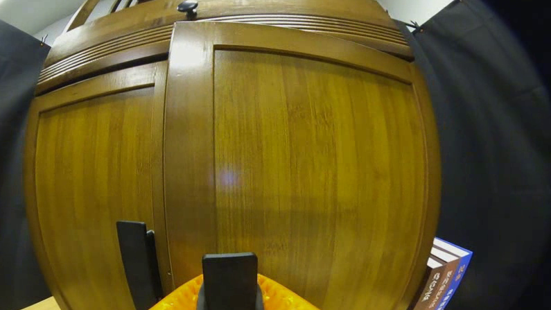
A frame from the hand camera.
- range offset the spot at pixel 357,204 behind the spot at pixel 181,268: 5 centimetres.
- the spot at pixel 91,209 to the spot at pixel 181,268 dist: 13 centimetres.
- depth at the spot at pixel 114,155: 17 centimetres.
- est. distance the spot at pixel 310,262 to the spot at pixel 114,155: 21 centimetres.
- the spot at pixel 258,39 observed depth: 16 centimetres.
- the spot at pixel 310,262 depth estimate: 16 centimetres.
